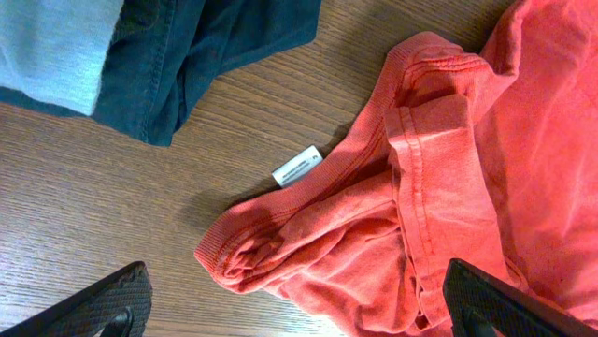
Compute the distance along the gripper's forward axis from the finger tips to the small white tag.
10.9 cm.

